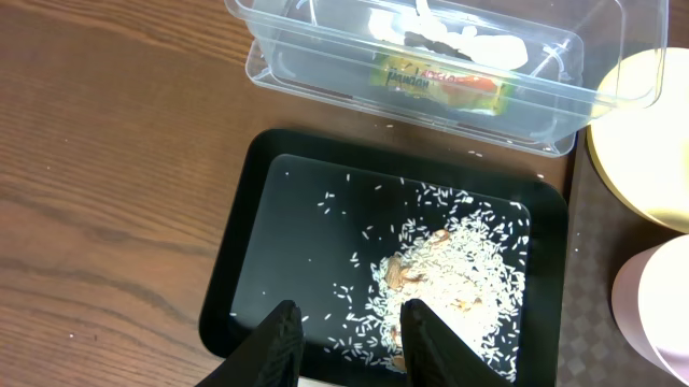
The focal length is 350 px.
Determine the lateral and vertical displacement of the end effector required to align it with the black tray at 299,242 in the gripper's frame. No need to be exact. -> 4 centimeters to the left, 11 centimeters down
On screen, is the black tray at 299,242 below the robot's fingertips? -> no
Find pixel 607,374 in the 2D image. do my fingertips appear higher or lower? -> higher
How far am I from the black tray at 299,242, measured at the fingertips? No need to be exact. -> 22 centimeters
